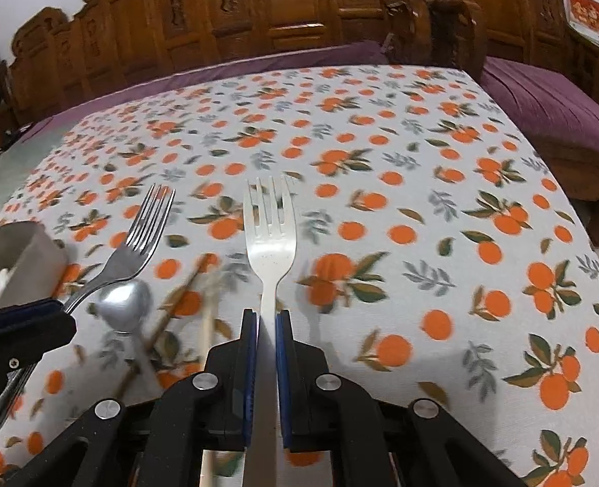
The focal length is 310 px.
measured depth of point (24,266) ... 19.5 cm
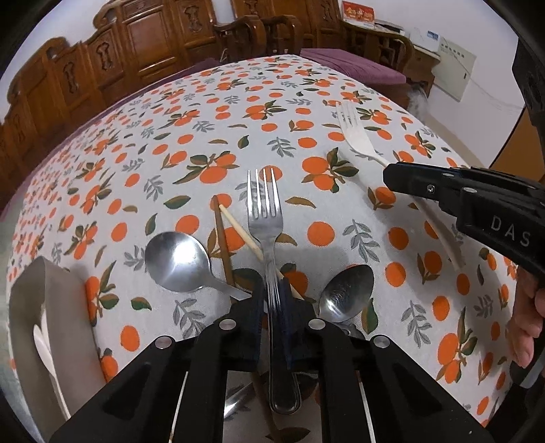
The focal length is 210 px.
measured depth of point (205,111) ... 26.0 cm
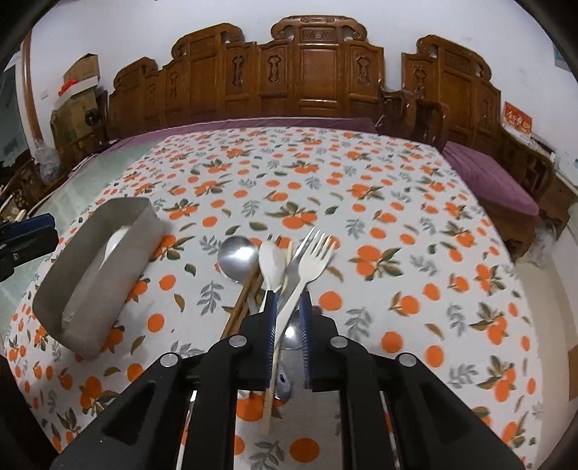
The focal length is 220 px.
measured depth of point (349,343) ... 7.9 cm
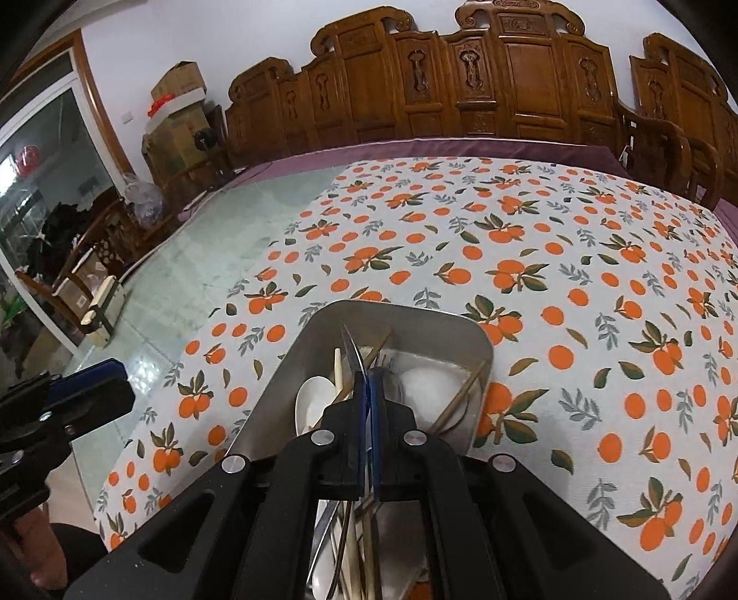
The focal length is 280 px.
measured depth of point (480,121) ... 85.6 cm
